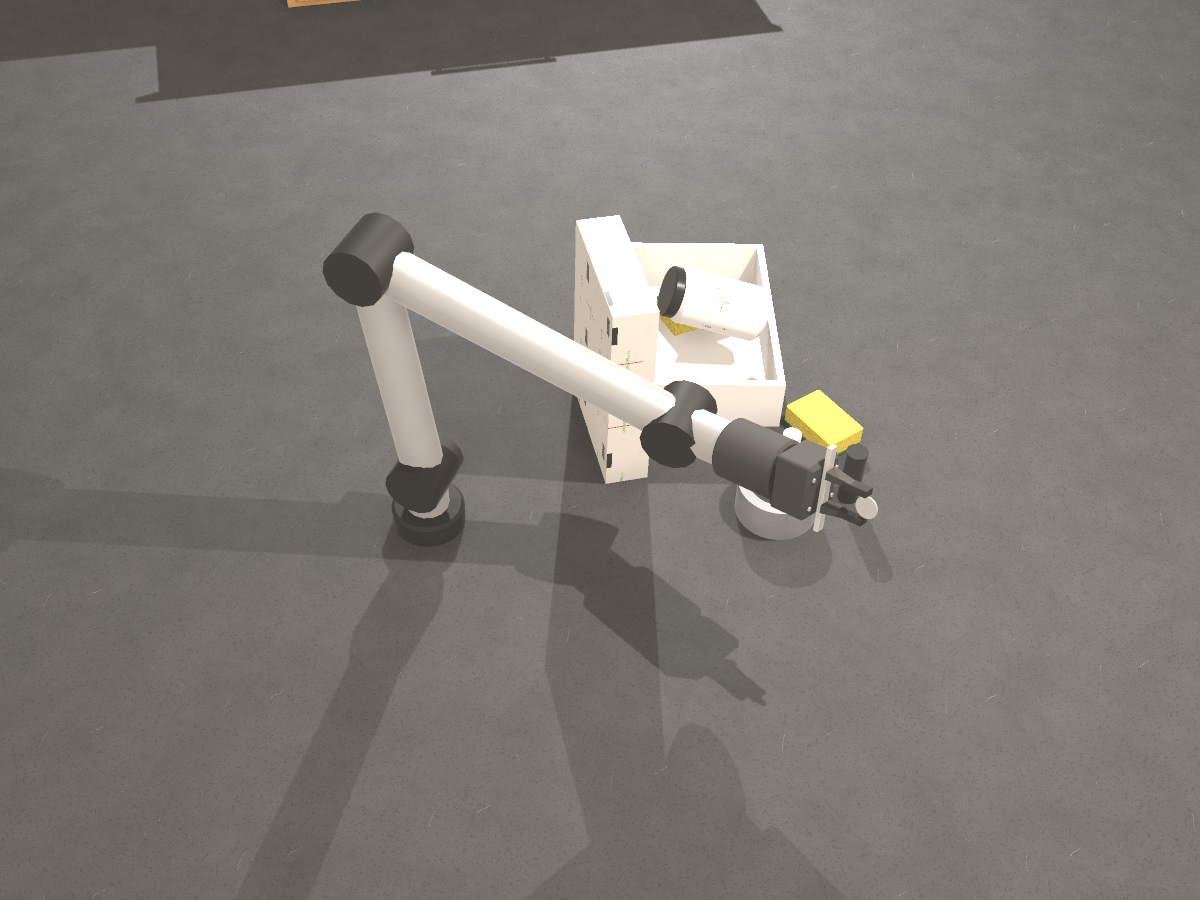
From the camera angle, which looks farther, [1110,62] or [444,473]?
[1110,62]

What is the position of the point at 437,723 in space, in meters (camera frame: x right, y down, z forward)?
(-0.177, 0.298, 1.477)

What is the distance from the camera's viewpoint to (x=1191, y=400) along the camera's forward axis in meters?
1.868

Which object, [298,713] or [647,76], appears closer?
[298,713]

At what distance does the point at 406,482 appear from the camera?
1581 millimetres

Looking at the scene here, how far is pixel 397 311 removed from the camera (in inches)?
56.41

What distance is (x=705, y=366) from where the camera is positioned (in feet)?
6.191

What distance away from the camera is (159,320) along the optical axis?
1.930 meters

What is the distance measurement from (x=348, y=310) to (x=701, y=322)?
521mm

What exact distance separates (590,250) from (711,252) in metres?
0.391

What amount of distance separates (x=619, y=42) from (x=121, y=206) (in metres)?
0.951

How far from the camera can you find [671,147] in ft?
7.444

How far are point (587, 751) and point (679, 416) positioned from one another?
37.5cm

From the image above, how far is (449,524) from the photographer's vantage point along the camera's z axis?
1.635m

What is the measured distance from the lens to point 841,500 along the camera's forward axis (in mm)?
1718

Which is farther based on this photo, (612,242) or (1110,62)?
(1110,62)

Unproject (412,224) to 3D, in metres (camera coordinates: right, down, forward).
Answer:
(-0.291, -0.350, 2.102)
